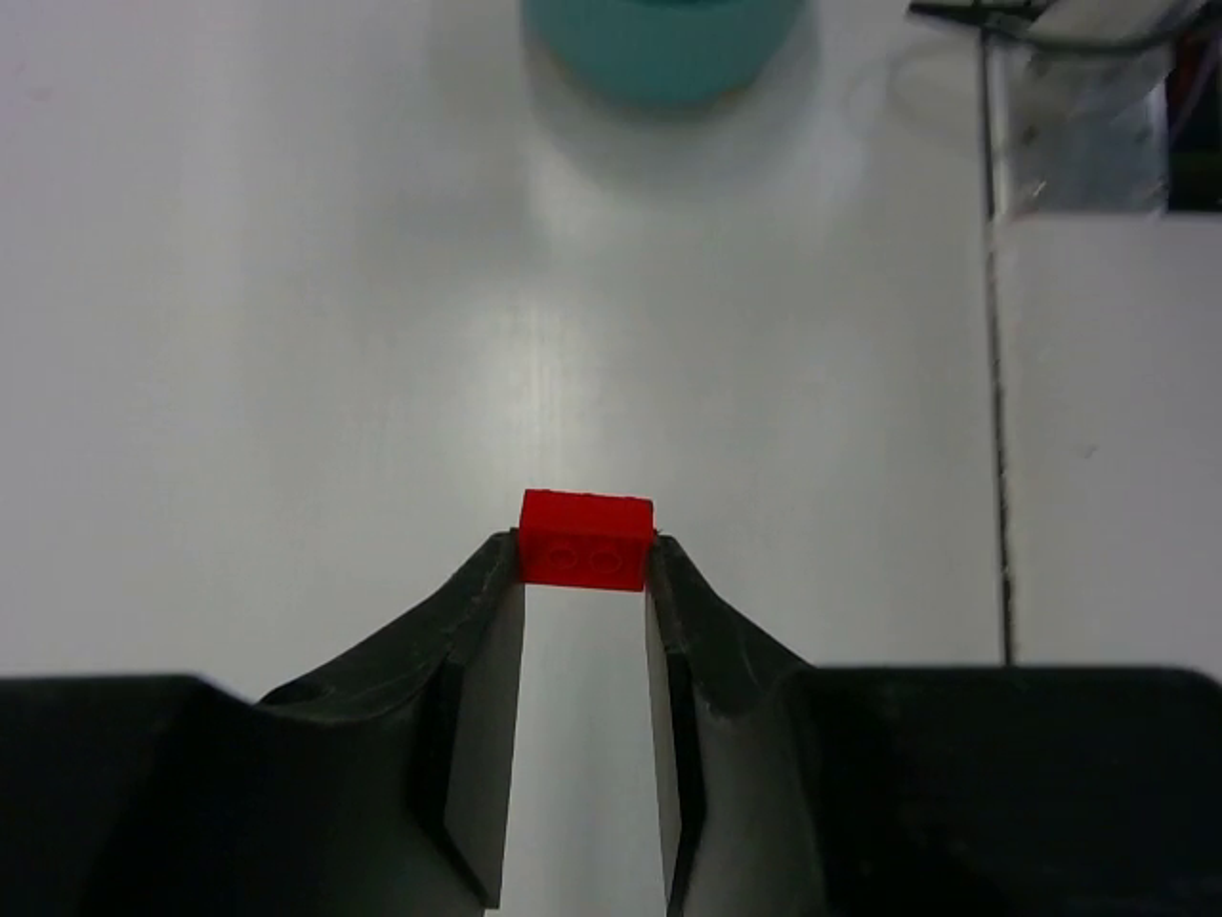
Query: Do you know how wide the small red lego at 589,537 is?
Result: 2.3 centimeters
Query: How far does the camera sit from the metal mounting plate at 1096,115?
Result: 37.4 centimeters
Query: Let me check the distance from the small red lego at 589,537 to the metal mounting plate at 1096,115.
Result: 39.4 centimeters
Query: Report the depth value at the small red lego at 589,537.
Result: 13.2 centimeters
